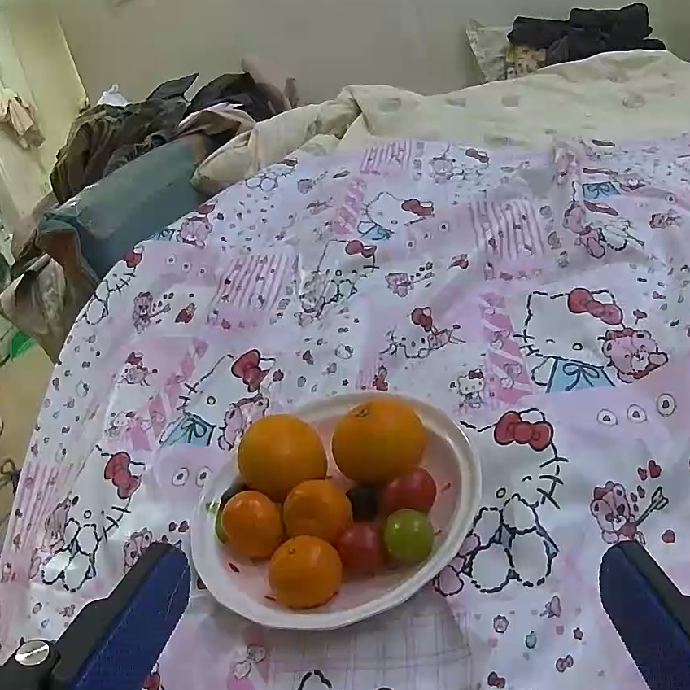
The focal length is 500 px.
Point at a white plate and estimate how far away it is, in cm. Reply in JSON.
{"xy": [235, 580], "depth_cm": 29.0}
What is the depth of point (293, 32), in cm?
123.6
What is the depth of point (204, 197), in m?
0.864
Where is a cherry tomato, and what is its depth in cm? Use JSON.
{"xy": [416, 488], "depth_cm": 30.7}
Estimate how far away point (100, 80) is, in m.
1.243
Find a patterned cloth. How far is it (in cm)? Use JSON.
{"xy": [687, 345], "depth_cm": 32.6}
